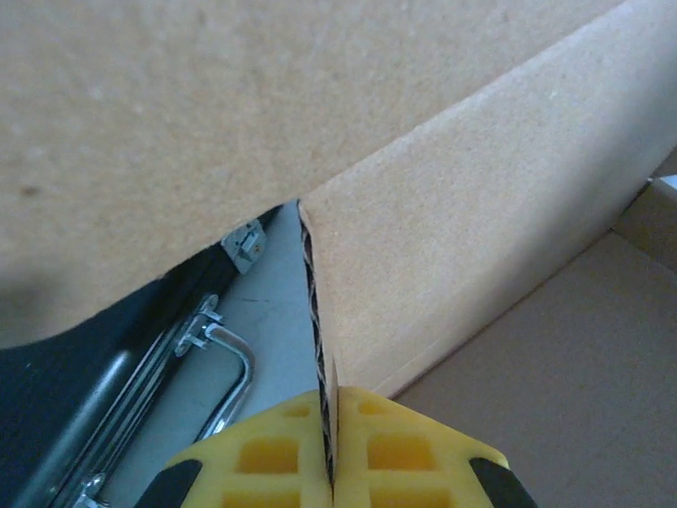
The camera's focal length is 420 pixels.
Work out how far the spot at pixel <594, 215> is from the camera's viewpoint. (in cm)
About 19.3cm
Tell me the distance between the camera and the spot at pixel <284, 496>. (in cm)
About 5.7cm
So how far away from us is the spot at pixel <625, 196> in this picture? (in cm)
About 20.7cm
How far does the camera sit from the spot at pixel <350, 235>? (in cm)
About 7.4cm
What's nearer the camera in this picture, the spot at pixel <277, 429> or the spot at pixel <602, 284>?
The spot at pixel <277, 429>
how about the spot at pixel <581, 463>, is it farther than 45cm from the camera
No
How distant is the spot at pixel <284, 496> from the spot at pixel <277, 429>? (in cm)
About 1.5cm
